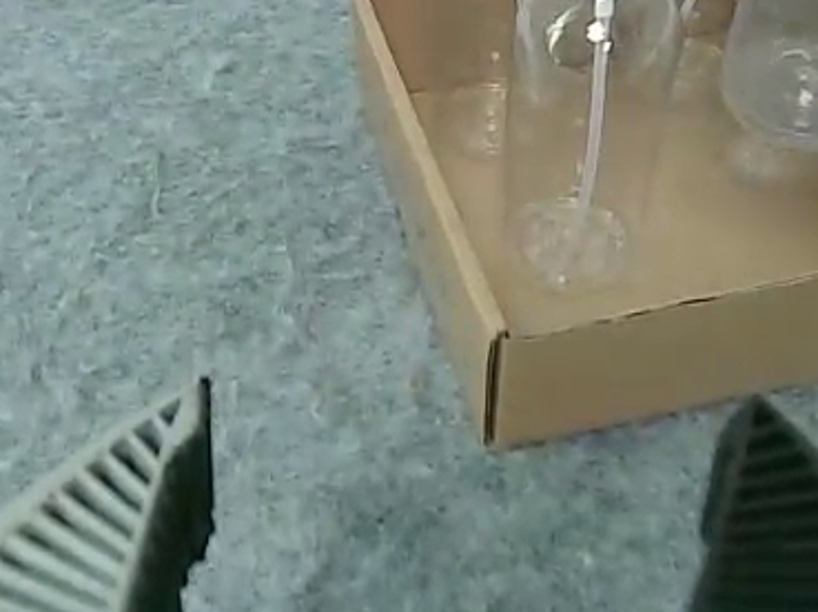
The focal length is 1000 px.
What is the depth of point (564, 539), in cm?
24.5
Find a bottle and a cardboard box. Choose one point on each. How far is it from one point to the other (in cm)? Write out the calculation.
Bottle: at (599, 23), depth ≈ 23.5 cm
Cardboard box: at (761, 289), depth ≈ 23.3 cm
Offset in the image plane ≈ 7.2 cm
Depth offset = 23.5 - 23.3 = 0.2 cm
Straight-line distance = sqrt(offset in the image plane^2 + depth offset^2) = sqrt(7.2^2 + 0.2^2) = 7.2 cm
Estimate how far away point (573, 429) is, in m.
0.26
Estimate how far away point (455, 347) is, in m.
0.27
